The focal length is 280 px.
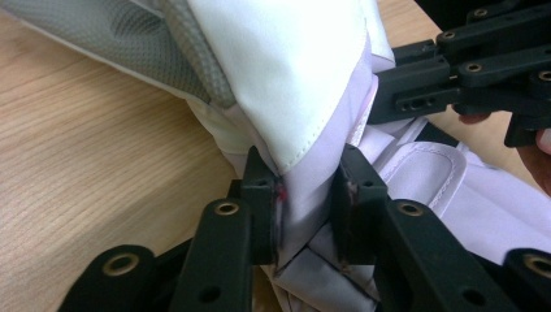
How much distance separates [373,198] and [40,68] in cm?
14.0

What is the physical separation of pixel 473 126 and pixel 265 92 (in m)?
0.238

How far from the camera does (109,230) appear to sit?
4.09 inches

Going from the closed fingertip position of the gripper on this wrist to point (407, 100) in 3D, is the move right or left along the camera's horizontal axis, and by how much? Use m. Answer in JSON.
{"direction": "right", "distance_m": 0.039}

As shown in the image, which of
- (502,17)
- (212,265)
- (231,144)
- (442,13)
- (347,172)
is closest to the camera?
(212,265)

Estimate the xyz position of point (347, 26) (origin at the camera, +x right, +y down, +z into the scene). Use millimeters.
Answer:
(20, -36, 77)

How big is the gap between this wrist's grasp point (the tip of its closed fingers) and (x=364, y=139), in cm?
3.0

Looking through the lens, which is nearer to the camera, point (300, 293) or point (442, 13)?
point (300, 293)

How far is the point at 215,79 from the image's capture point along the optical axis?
0.226 feet

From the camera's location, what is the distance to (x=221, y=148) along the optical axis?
0.123 metres

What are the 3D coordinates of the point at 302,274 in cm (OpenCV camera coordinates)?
(0.8, 3.7, 8.8)

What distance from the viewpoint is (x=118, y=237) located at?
0.104 meters

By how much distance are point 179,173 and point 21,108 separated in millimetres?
64

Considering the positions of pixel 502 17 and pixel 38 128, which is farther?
pixel 502 17

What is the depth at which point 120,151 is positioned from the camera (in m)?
0.116

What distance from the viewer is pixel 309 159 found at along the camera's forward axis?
0.078 metres

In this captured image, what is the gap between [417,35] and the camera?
0.262 m

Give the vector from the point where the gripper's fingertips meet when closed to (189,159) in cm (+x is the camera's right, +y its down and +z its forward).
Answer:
(-4.9, -0.6, 1.4)

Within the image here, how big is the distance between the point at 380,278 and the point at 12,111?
140 millimetres

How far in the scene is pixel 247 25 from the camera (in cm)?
6.3

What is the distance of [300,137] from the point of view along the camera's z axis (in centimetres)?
7.4

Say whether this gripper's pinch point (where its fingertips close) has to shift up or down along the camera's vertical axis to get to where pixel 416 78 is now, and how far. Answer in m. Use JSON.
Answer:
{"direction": "up", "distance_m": 0.036}

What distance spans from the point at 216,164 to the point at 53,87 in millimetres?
74

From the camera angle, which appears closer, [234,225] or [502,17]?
[234,225]

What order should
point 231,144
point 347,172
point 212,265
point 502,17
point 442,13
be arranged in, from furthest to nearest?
point 442,13 > point 502,17 > point 231,144 > point 347,172 > point 212,265

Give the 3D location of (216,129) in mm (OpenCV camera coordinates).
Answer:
(-21, -10, 100)
